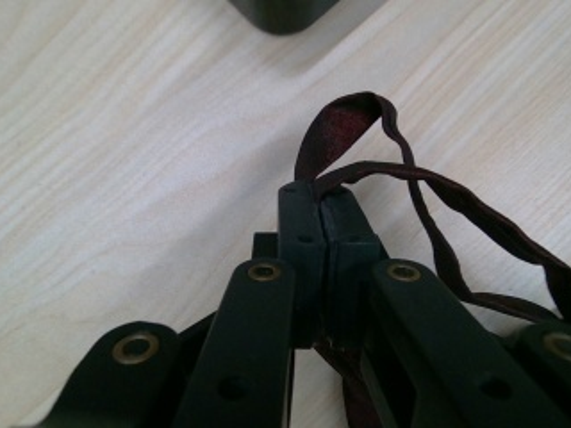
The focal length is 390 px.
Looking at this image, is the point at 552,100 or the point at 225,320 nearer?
the point at 225,320

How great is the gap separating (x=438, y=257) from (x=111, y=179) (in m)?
0.133

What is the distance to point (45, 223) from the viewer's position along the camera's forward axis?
15.6 centimetres

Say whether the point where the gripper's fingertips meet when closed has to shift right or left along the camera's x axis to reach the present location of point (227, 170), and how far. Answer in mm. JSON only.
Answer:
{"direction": "left", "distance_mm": 33}

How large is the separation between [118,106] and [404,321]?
0.482 feet

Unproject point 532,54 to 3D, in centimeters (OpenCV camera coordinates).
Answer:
(10.2, -6.6, 15.9)

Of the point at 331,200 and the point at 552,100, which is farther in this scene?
the point at 552,100

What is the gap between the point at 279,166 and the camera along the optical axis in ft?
0.512

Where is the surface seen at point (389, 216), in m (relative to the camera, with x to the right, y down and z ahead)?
(0.041, 0.001, 0.152)

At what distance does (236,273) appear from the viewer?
77 mm

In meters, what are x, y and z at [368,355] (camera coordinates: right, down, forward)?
(0.017, 0.029, 0.080)

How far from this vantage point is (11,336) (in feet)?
0.492

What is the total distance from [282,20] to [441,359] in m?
0.142

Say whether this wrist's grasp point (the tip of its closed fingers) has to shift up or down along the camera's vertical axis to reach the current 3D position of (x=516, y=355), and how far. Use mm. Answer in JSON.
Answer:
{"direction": "down", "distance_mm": 21}

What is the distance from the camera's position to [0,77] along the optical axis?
0.165 m

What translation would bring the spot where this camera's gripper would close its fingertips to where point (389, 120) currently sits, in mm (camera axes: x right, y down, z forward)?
(31, -39, 40)

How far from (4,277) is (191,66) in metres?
0.114

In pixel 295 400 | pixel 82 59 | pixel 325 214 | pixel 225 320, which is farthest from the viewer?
pixel 82 59

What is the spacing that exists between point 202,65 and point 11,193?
0.095 m

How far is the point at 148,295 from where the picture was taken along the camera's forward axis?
0.150 metres

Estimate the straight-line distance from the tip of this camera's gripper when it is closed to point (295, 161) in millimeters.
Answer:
50

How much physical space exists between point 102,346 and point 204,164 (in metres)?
0.104

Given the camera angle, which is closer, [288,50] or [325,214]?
[325,214]

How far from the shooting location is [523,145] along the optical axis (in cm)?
15.4

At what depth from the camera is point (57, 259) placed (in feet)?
0.503

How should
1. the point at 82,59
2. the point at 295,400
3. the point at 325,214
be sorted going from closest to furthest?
the point at 325,214
the point at 295,400
the point at 82,59

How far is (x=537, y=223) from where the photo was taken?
15.0cm
